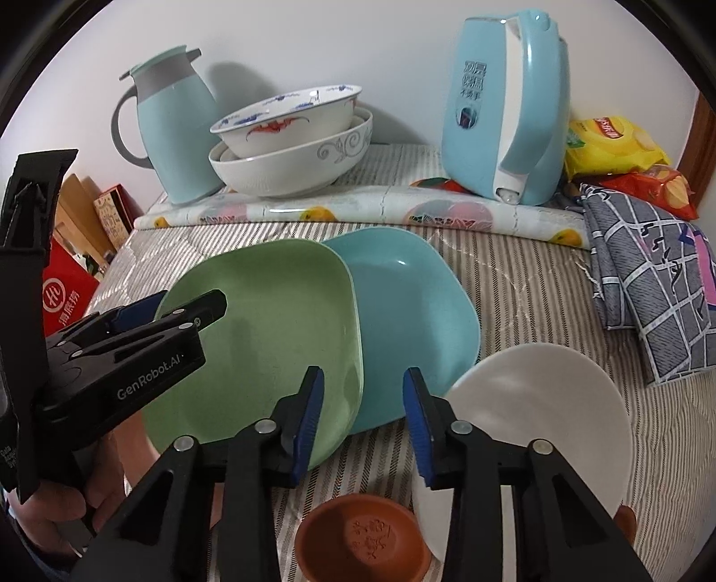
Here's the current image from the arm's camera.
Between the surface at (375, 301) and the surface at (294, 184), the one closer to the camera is the surface at (375, 301).
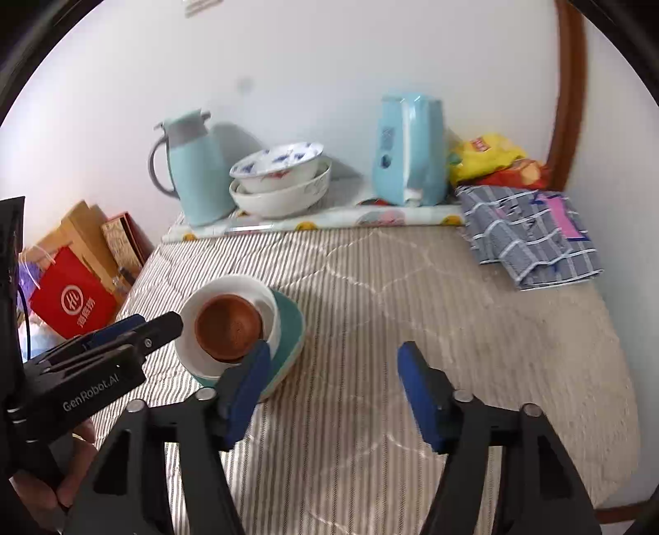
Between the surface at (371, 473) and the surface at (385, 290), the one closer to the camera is the surface at (371, 473).
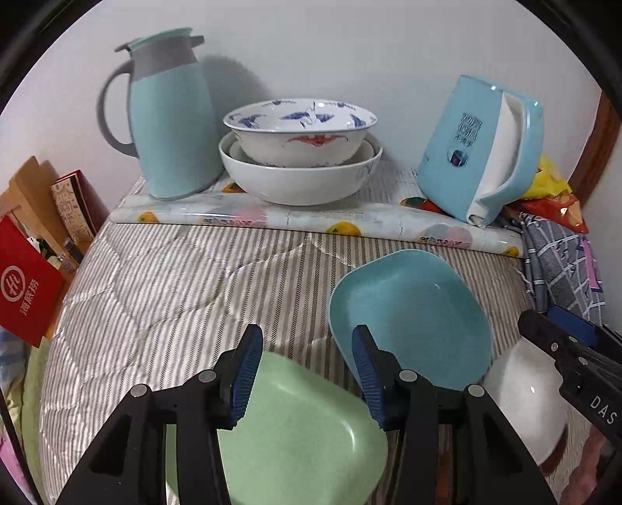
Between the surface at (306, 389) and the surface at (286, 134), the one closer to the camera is the surface at (306, 389).
